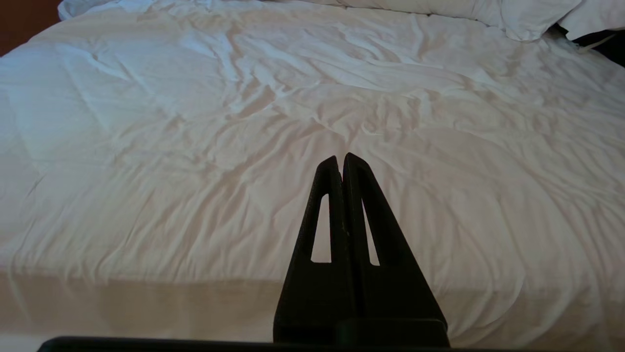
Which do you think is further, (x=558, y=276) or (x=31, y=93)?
(x=31, y=93)

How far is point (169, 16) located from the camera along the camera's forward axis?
0.98 m

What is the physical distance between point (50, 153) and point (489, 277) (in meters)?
0.68

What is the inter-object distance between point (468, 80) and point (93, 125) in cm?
80.1

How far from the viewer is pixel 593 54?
920 mm

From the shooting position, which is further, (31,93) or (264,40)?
(264,40)

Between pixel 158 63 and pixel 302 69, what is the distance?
341 millimetres

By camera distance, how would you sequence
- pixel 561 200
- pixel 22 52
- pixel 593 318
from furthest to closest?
pixel 22 52, pixel 561 200, pixel 593 318

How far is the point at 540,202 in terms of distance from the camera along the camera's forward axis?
1.532 ft

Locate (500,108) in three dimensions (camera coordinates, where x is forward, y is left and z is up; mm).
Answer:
(657, -397, 151)

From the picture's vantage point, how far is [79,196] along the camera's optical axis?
442mm

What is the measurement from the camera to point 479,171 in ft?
1.69

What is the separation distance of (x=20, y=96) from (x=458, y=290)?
850 mm

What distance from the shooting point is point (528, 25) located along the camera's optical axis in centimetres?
97.6

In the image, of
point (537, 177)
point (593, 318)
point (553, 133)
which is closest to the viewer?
point (593, 318)

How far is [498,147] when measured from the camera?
0.56 meters

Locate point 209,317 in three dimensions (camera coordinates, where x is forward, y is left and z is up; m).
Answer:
(0.436, 0.142, -0.188)

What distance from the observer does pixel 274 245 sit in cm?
41.3

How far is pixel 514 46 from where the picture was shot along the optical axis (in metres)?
0.94

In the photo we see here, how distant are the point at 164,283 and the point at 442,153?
47.3 centimetres

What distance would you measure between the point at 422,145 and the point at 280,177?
26.2 centimetres

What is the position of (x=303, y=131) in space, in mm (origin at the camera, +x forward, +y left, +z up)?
(576, 15, 90)

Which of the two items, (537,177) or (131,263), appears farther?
(537,177)
